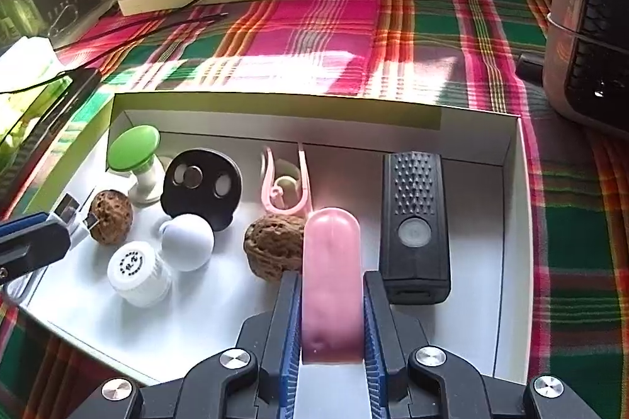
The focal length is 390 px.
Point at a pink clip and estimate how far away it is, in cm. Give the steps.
Pixel: (285, 197)
Edge pixels: (262, 184), (309, 179)
Span in pixels = √((309 - 262)² + (184 - 179)²) = 47 px
Actual span ≈ 2.2 cm
Depth = focal length × actual span / span in pixels = 390 × 2.2 / 47 = 18.3 cm
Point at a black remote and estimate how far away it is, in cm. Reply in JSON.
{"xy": [415, 268], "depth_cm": 13.7}
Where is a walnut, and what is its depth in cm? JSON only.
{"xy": [114, 211], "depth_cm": 17.5}
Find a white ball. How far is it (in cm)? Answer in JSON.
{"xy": [187, 236], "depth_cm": 16.0}
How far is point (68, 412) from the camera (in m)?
0.131
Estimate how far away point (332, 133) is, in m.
0.201
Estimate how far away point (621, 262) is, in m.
0.144
